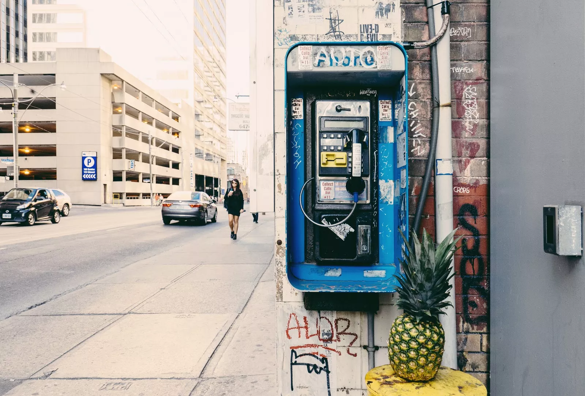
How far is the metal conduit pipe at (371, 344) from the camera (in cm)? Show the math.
Endpoints: (371, 311), (371, 369)
Actual size ≈ 38.8 cm
Size in the image = 369 - 311 = 58 px
Focal length ≈ 380 px
Distance from the camera = focal length · actual size / size in the image = 380 · 38.8 / 58 = 254.2 cm
